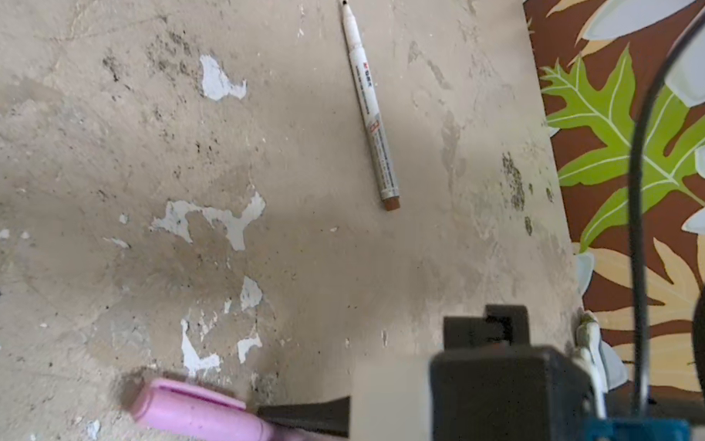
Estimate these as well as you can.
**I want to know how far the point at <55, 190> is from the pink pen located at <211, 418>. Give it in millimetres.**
98 millimeters

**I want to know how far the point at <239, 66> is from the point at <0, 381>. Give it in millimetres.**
179 millimeters

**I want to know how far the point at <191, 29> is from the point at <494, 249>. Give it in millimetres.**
334 millimeters

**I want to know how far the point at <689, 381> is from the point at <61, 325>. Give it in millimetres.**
711 millimeters

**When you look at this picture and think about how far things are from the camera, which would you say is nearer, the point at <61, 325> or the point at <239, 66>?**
the point at <61, 325>

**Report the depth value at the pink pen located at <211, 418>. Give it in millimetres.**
187 millimeters

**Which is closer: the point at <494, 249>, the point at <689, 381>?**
the point at <494, 249>

